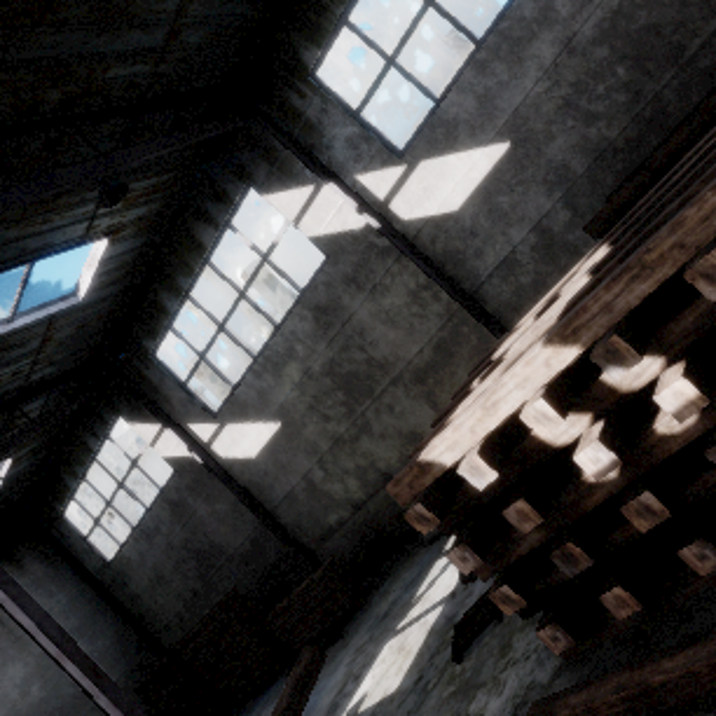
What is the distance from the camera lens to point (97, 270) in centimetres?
1429

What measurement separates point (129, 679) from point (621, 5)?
69.4 feet

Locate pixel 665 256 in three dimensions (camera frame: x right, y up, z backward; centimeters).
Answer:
(183, 62, -433)

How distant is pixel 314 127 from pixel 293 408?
6005mm

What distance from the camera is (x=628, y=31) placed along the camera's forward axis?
927cm

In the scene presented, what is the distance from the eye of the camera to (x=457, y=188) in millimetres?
11539

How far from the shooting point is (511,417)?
19.6ft

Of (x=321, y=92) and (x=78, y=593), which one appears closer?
(x=321, y=92)

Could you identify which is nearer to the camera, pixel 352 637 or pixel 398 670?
pixel 398 670

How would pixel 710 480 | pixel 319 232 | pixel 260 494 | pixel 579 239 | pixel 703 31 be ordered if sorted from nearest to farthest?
pixel 710 480 → pixel 703 31 → pixel 579 239 → pixel 319 232 → pixel 260 494

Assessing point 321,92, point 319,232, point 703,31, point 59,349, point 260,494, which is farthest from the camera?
point 260,494

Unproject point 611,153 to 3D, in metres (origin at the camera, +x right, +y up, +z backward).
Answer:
(3.57, 2.91, -10.14)

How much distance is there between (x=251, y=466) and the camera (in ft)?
56.7

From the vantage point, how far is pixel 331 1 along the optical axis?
11017 mm

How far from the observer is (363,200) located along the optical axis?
40.9 feet

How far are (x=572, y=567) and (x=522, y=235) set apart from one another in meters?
6.82

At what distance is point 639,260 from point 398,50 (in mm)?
7792

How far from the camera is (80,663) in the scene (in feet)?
21.0

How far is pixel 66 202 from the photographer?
11.8 metres

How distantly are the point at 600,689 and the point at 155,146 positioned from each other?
882 cm

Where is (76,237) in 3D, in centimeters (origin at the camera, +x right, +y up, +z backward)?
(-482, 212, -1286)

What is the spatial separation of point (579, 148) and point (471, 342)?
12.7 ft
